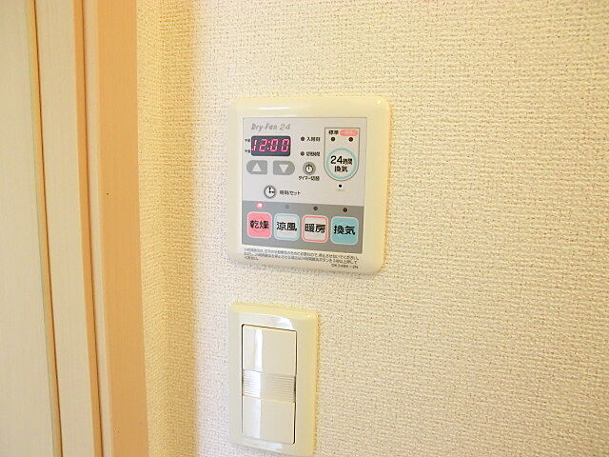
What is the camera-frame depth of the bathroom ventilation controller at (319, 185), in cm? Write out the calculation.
Edges: (309, 96), (310, 270)
True size across the line of sight ≈ 12.1 cm
Size in pixels = √((310 - 309)² + (270 - 96)²) = 174 px
Focal length ≈ 420 px
Depth = focal length · true size / size in pixels = 420 · 12.1 / 174 = 29.2 cm
